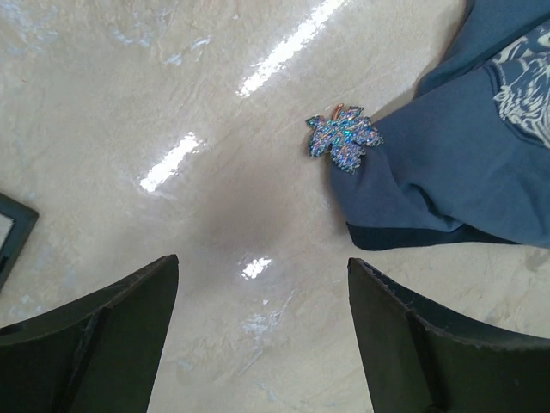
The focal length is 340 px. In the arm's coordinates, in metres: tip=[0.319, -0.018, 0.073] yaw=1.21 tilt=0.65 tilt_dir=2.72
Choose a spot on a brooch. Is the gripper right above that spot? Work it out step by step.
Brooch: pixel (344, 142)
Going straight down, the gripper lands at: (260, 229)
Error right in the picture ≈ 0.046 m
Error up in the picture ≈ 0.054 m
Picture right, in the arm's axes = (cos(yaw), sin(yaw)) = (cos(1.21), sin(1.21)) = (0.353, 0.936)
Picture up, in the arm's axes = (-sin(yaw), cos(yaw)) = (-0.936, 0.353)
Move = error right * picture right + error up * picture up = 0.046 * (0.353, 0.936) + 0.054 * (-0.936, 0.353) = (-0.034, 0.062) m
Goal = tip + move = (0.319, -0.018) + (-0.034, 0.062) = (0.285, 0.044) m
Length of the move = sqrt((-0.034)^2 + 0.062^2) = 0.071 m
Lined up (within 0.02 m)? 0.071 >= 0.02, so no
